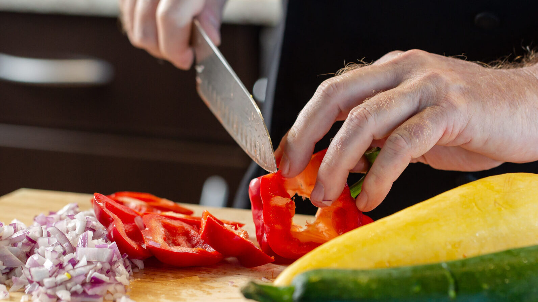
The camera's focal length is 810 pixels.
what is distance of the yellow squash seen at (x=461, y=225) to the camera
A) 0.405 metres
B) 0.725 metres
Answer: A) 0.405 metres
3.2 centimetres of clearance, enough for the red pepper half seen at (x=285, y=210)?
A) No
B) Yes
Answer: A) No
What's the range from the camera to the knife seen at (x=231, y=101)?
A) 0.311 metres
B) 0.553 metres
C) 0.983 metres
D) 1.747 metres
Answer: B) 0.553 metres
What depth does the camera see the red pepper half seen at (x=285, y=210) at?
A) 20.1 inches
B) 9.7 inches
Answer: A) 20.1 inches
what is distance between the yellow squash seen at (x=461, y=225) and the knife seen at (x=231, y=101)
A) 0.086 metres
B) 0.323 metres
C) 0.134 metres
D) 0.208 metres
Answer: D) 0.208 metres
